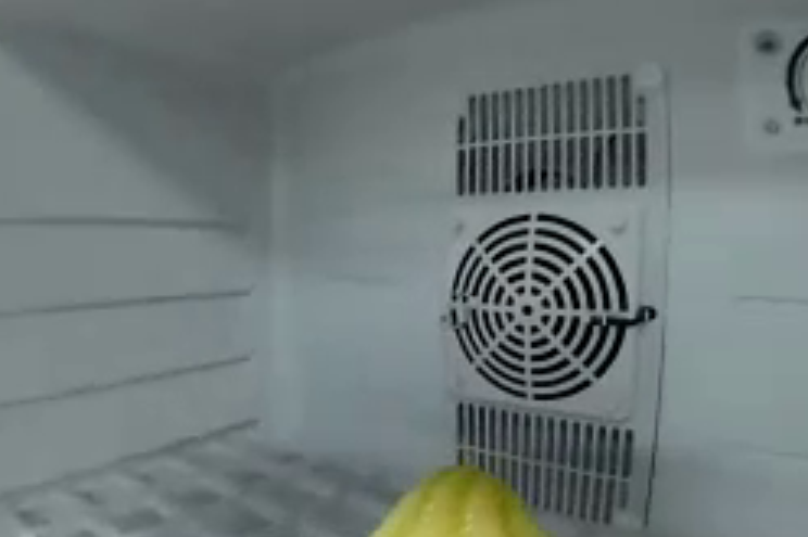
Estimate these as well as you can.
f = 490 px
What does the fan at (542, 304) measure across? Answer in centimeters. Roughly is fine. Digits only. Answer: 8
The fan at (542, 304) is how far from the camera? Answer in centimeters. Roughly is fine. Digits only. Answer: 20
